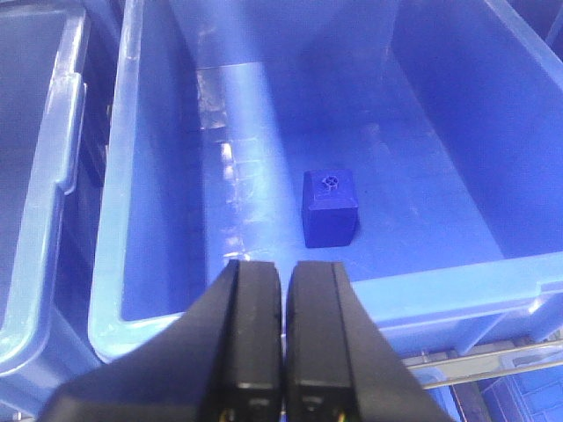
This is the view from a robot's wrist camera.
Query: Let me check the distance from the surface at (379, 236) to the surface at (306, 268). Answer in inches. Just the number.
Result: 13.7
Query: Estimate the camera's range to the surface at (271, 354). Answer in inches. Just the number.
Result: 3.3
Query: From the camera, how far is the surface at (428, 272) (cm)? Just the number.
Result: 23.9
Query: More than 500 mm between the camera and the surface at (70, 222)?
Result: no
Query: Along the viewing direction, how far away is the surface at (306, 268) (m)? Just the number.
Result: 0.110
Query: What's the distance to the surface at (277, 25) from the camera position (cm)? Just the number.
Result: 59.0
